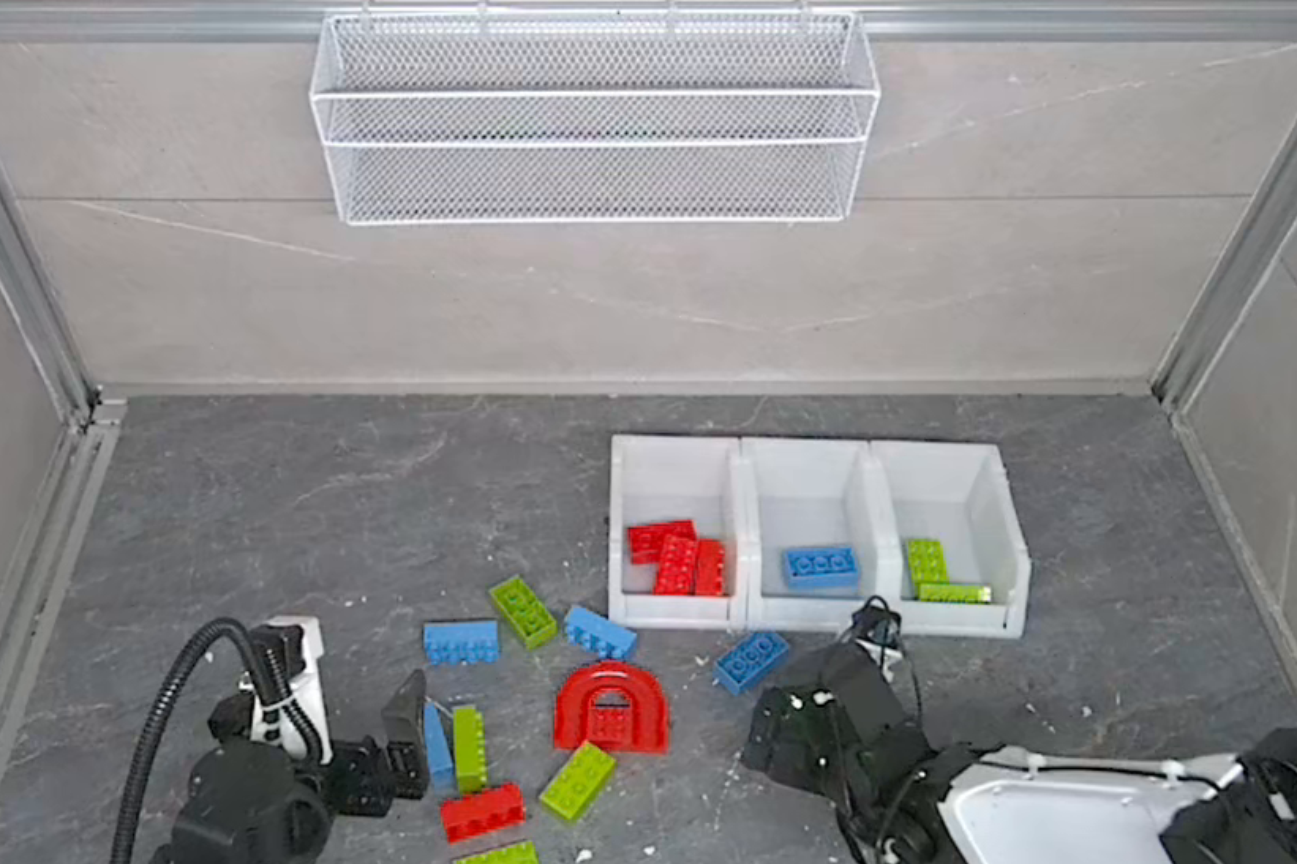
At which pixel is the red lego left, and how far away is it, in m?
(465, 817), 0.911 m
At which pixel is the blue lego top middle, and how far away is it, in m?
(585, 629), 1.010 m
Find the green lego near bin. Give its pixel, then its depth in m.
(924, 561), 1.079 m
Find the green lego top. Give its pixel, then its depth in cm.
(525, 613), 103.6 cm
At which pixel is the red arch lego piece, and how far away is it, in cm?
(620, 706), 98.0 cm
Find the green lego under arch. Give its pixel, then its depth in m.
(588, 771), 0.937 m
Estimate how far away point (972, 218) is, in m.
1.101
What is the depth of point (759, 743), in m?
0.880
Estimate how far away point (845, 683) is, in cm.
73.5
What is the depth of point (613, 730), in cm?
96.0
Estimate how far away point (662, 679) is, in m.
1.009
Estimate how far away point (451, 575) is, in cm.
108.2
